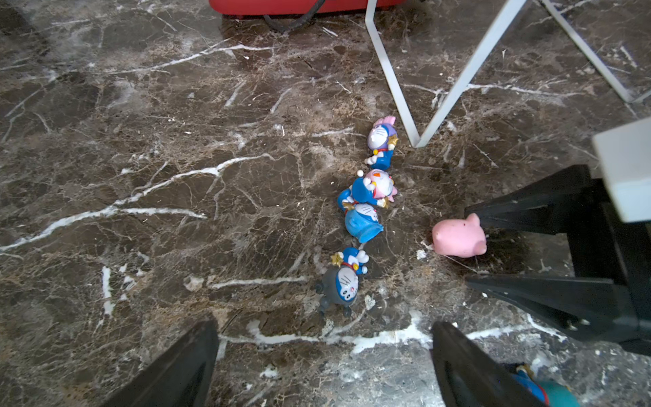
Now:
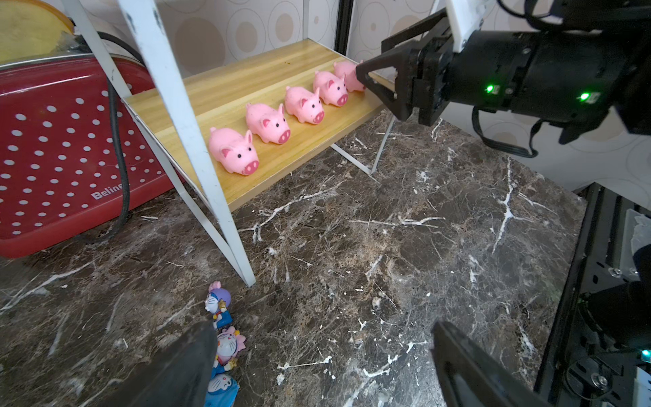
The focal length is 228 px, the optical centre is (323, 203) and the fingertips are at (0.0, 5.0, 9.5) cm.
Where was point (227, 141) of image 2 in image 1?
out of view
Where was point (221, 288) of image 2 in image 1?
[392, 126]
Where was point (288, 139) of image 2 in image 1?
out of view
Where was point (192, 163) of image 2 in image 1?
out of view
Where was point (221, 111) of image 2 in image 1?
out of view
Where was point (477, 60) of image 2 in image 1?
out of view
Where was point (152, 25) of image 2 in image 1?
out of view
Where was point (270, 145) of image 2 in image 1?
out of view
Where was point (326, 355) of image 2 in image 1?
[483, 268]
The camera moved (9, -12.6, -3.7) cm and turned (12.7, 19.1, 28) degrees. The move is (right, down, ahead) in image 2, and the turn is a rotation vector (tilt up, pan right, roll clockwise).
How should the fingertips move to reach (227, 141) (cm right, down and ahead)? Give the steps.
In image 1: out of view, so can't triangulate
Estimated depth: about 19.5 cm
Right of the camera: about -8.2 cm
Down from the camera: about -5.0 cm
Offset = (right, down, depth) - fingertips = (-8.2, -5.0, 19.5) - (0.0, 5.0, 9.5) = (-8.2, -10.0, 10.0) cm
Between the fingers? no
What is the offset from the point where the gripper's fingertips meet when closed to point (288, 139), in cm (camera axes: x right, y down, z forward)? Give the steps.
In image 1: out of view, so can't triangulate
Estimated depth: about 23.6 cm
Right of the camera: about -3.6 cm
Down from the camera: about -6.1 cm
Offset = (right, down, depth) - fingertips = (-3.6, -6.1, 23.6) - (0.0, 5.0, 9.5) = (-3.6, -11.1, 14.1) cm
Between the fingers? no
